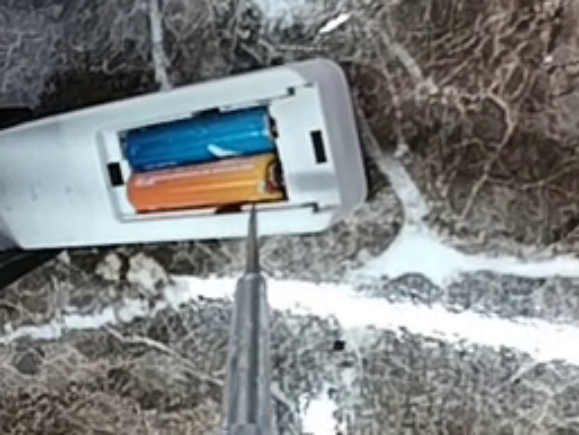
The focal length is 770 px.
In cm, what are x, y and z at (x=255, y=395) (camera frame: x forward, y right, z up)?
(11.3, -0.5, -2.7)

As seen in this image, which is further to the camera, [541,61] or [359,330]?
[359,330]

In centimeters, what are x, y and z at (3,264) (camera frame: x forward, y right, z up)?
(20.9, -8.1, -1.3)

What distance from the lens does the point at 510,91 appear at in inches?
6.08

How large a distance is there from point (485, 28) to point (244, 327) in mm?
81

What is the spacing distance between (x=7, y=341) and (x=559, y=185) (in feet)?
0.639

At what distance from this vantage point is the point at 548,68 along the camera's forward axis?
0.490 ft

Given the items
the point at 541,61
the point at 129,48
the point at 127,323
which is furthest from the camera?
the point at 127,323

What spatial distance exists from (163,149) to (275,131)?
0.031 m

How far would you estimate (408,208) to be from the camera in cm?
17.2

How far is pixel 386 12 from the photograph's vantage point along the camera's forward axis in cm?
16.5

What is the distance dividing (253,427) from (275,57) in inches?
3.96

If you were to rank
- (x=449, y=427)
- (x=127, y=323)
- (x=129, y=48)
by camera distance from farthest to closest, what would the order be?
(x=127, y=323) > (x=129, y=48) > (x=449, y=427)

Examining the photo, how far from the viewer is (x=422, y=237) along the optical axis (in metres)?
0.172

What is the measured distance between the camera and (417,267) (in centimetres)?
17.3

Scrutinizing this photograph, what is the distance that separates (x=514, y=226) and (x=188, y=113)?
76mm

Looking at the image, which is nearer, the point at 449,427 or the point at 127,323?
the point at 449,427

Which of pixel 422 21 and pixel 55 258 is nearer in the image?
pixel 422 21

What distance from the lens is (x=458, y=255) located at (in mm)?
168

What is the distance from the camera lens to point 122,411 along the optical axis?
23.4 centimetres

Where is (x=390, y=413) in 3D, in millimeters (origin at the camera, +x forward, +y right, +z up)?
(184, 25, -48)

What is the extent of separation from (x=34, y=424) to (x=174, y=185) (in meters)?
0.134

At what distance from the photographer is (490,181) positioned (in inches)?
6.32
